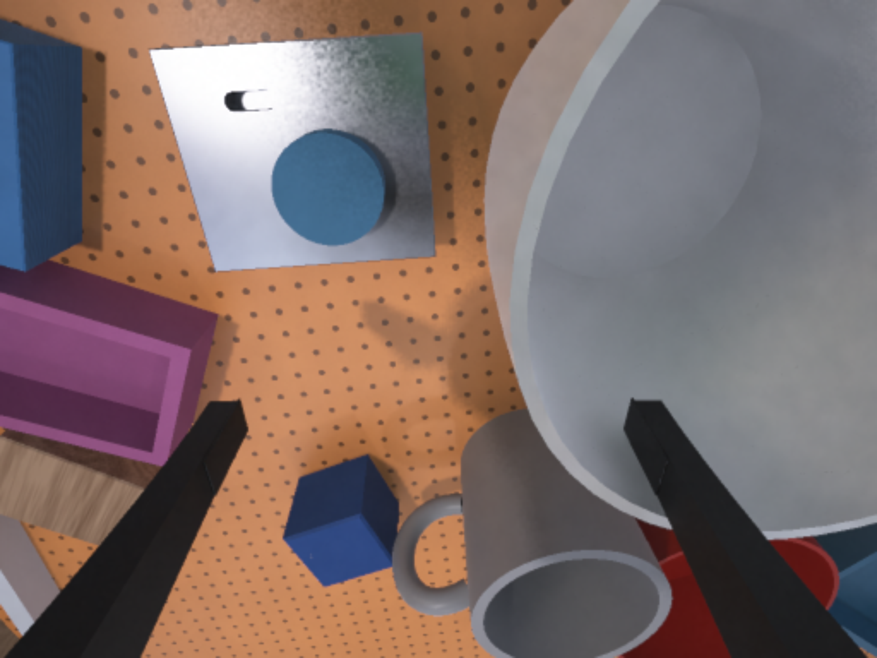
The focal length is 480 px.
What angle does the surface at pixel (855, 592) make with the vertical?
90 degrees
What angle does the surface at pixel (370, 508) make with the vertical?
0 degrees
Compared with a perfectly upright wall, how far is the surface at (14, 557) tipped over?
0 degrees
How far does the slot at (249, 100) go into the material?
0.9cm
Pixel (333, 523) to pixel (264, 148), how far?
15.2cm
